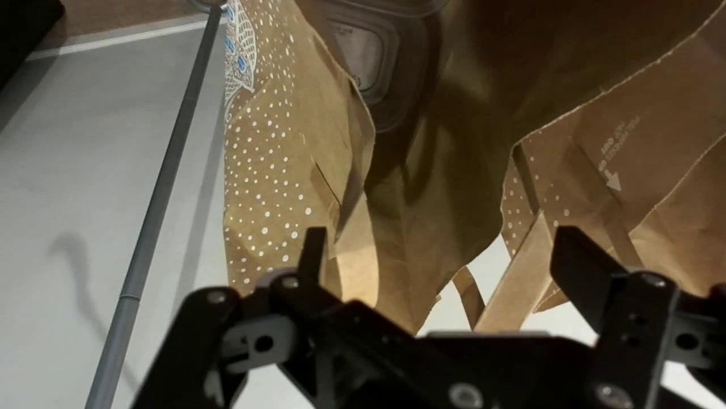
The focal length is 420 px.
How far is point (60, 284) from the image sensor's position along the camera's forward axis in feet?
2.71

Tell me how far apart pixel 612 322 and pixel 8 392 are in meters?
0.94

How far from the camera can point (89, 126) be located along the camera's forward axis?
1.16 meters

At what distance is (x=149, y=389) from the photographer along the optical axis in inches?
3.11

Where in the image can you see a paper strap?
(516, 284)

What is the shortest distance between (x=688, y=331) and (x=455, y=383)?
0.273ft

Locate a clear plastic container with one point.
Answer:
[363, 57]

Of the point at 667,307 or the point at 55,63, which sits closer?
the point at 667,307

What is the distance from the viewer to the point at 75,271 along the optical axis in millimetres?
846

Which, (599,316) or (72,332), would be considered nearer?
(599,316)

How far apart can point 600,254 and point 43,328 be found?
37.25 inches

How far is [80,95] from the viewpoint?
127.2cm

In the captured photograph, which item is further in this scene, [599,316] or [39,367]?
[39,367]

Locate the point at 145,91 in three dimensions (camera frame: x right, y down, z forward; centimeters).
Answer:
(-66.2, -34.4, 125.5)

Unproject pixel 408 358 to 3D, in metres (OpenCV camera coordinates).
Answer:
(0.008, 0.029, 0.079)

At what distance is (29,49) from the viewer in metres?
1.28

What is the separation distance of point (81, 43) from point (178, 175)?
94.5cm

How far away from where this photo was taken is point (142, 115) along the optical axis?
1.18 meters

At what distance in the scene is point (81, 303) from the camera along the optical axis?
79.4 centimetres
